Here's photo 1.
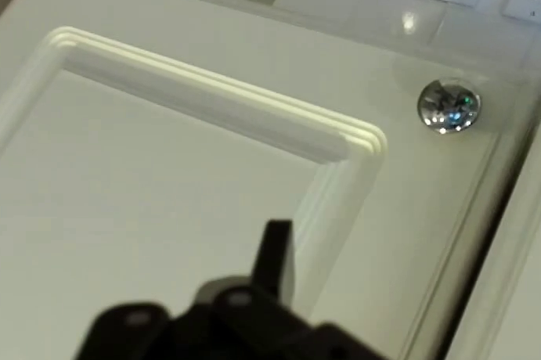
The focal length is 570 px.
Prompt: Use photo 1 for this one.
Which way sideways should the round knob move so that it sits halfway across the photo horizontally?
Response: Left

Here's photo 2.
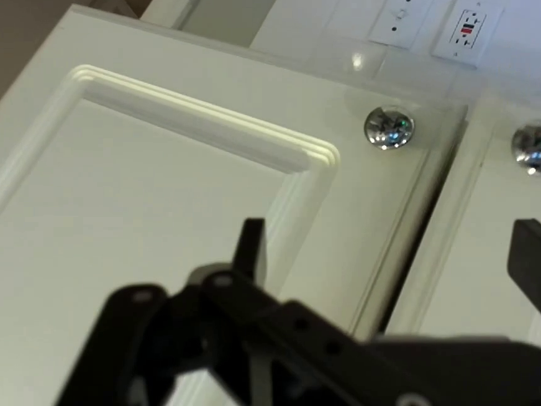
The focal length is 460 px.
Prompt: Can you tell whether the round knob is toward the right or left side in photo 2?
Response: Right

